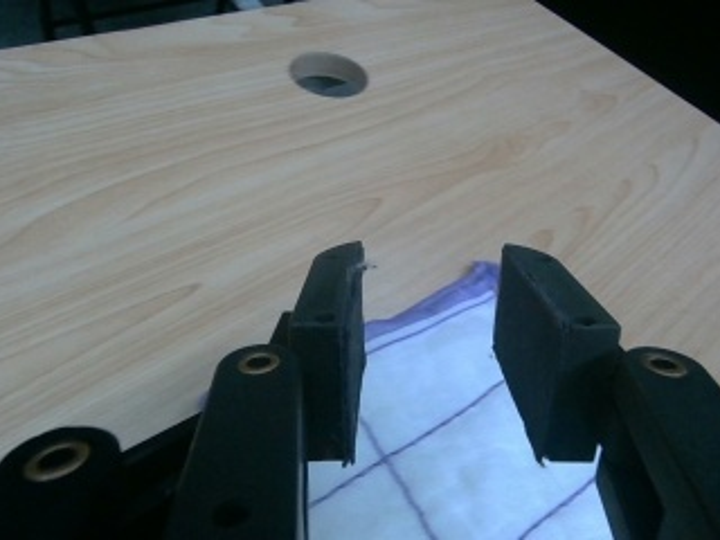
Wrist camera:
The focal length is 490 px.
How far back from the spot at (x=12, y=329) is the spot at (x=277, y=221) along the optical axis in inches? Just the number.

1.9

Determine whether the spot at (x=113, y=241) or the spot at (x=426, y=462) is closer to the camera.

spot at (x=426, y=462)

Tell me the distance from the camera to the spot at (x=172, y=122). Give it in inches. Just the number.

10.2

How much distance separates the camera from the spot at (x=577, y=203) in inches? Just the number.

10.7

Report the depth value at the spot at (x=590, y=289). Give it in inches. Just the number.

9.2

